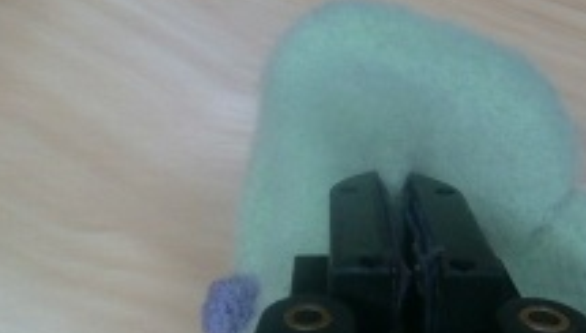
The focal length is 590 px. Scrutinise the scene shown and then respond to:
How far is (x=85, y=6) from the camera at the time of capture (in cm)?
22.7

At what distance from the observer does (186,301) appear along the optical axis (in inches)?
7.21

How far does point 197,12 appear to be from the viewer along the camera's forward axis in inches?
8.72

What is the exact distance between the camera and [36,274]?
19.1 cm

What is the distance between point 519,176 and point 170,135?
0.116 meters

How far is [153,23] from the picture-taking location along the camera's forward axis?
221 millimetres

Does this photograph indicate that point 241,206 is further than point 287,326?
Yes

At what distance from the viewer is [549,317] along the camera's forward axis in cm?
7.2

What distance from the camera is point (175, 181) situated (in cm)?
19.8

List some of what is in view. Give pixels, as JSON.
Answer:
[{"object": "pale green fleece mitten", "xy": [396, 129]}]

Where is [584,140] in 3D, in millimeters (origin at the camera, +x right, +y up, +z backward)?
(96, 8, -189)

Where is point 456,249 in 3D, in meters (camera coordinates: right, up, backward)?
(0.024, -0.012, -0.083)

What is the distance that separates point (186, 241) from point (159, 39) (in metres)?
0.076

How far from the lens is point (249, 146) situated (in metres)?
0.200

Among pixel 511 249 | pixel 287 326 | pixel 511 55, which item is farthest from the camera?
pixel 511 55

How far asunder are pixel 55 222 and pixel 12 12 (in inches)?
3.39

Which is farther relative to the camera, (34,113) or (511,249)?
(34,113)

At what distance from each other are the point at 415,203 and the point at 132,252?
0.368 ft
